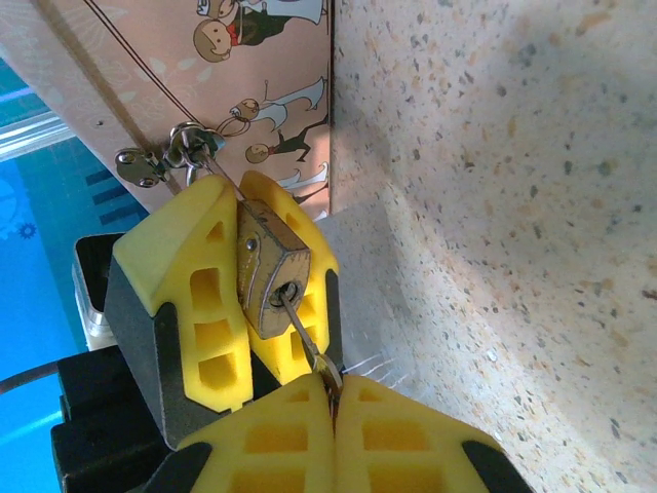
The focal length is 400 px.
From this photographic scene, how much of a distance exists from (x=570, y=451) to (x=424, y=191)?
0.249 ft

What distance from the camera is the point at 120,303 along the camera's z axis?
4.57 inches

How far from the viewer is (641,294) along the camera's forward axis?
0.198ft

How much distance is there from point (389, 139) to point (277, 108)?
0.046 m

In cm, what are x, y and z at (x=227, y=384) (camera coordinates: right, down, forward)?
(-2.8, 3.7, 11.0)

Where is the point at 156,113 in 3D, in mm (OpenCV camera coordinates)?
(-55, -43, 126)

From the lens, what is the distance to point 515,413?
0.387ft

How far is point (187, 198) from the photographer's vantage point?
112mm

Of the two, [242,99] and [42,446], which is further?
[42,446]

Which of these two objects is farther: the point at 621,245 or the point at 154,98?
the point at 154,98

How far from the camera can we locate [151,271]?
101 mm

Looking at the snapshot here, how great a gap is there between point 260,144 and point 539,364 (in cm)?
12.2

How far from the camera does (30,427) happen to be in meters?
0.656

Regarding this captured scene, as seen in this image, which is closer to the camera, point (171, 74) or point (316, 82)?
point (171, 74)

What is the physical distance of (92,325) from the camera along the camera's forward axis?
0.168m

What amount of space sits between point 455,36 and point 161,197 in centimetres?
12.3

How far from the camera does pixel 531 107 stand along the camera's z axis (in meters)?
0.066
